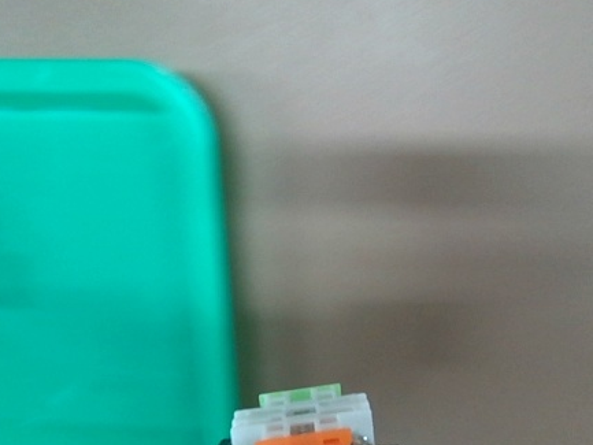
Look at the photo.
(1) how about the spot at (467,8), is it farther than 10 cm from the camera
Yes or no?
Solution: yes
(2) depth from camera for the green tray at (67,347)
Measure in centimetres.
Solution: approx. 33.1 cm
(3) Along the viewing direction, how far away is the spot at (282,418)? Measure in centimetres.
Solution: approx. 13.4 cm
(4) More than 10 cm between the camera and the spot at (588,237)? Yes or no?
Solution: yes
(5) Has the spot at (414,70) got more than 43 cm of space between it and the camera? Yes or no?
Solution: no
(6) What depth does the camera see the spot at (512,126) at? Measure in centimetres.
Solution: approx. 25.5 cm
